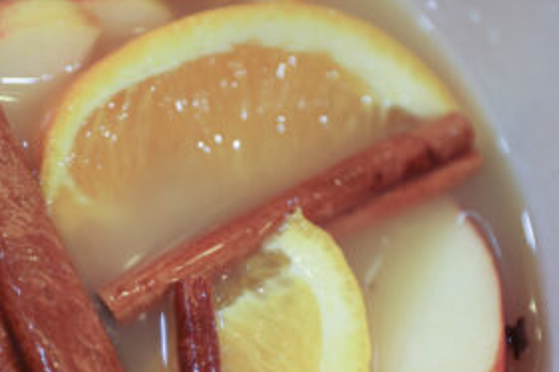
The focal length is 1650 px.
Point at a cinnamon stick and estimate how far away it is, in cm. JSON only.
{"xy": [54, 321], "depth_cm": 26.8}
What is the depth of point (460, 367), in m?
0.285
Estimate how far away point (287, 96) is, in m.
0.299
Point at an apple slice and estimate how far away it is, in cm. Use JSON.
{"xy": [432, 335], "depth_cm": 28.8}
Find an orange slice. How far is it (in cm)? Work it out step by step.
Position in the image: (217, 122)
Edge pixels: (46, 193), (404, 50)
Size in pixels = √((404 - 46)² + (193 - 50)²) = 386 px
True size ≈ 6.9 cm
Distance = focal length × true size / size in pixels = 1650 × 6.9 / 386 = 29.5 cm
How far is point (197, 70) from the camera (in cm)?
29.5
